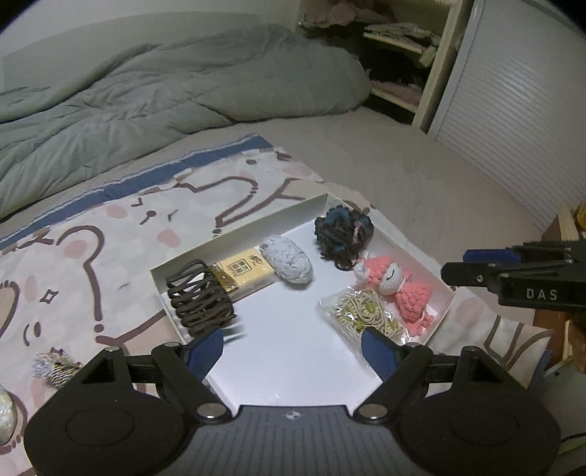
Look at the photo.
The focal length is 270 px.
### Is the pale grey yarn ball's pixel column index in the image lower than the pink crocheted doll's?
yes

### If the dark blue-and-brown yarn scrunchie were turned to face away from the yellow packet seen at (245, 273), which way would it face in the image, left or right?
right

### Would a robot be mistaken if it reported that the pink crocheted doll appears left of the pale grey yarn ball in the camera image?
yes

### Suppose a camera move to centre the pink cartoon-print cloth seen at (92, 256) is too small. Which side of centre will the pink cartoon-print cloth seen at (92, 256) still be on, left or right?
left

